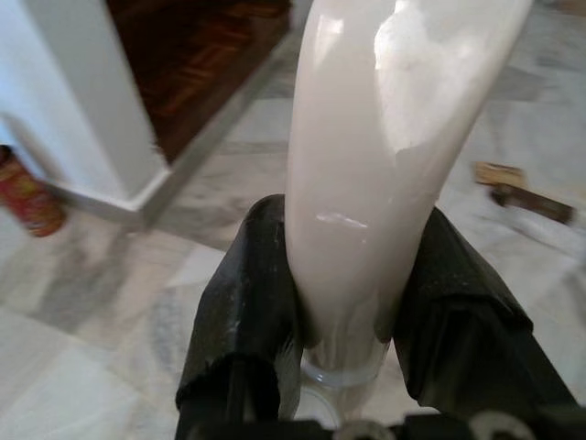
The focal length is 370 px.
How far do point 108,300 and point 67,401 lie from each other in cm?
21.6

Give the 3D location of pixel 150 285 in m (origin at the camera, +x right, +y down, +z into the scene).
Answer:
(-0.348, 0.167, 0.887)

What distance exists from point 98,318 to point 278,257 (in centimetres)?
93.2

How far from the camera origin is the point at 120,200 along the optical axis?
3.034ft

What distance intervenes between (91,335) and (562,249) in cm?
116.1

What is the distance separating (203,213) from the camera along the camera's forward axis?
3.355 ft

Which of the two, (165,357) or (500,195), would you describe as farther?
(500,195)

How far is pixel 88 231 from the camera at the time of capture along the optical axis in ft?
3.243

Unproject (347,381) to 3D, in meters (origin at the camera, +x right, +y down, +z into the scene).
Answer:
(0.012, 0.037, 0.082)

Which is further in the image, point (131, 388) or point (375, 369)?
point (131, 388)

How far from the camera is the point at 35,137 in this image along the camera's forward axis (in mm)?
865

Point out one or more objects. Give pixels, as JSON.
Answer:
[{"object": "cream dustpan handle", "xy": [366, 156]}]

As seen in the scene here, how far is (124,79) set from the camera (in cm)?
81.4

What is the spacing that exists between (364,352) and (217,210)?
984 millimetres

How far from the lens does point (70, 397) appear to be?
2.547 ft

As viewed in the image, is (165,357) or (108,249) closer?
(165,357)

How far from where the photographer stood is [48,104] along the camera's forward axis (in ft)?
2.513

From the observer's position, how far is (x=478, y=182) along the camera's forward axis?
109.5 cm
